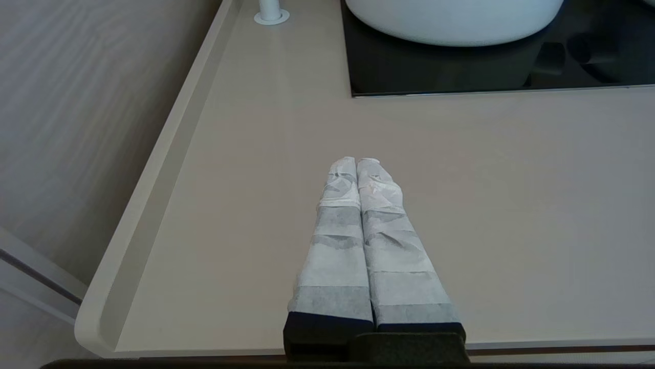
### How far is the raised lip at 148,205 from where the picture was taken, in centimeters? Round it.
I'd say 28 centimeters.

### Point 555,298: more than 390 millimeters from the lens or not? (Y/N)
N.

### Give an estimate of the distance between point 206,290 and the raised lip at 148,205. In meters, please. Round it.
0.10 meters

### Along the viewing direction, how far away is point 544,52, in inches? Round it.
About 18 inches.

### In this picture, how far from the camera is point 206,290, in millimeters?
About 248 millimeters from the camera.

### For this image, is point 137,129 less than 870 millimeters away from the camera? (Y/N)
Y.

